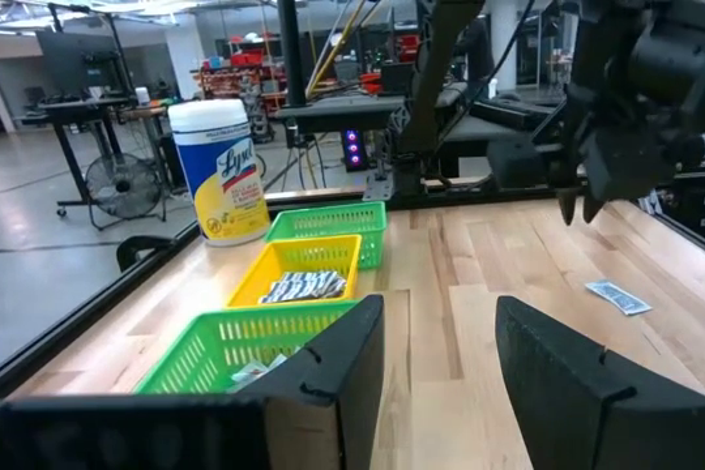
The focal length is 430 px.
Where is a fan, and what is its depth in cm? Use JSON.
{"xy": [122, 180], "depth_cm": 340.0}
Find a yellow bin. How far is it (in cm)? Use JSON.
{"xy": [304, 255], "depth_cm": 56.6}
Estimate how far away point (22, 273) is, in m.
2.70
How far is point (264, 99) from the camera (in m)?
4.24
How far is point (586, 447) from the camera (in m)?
0.06
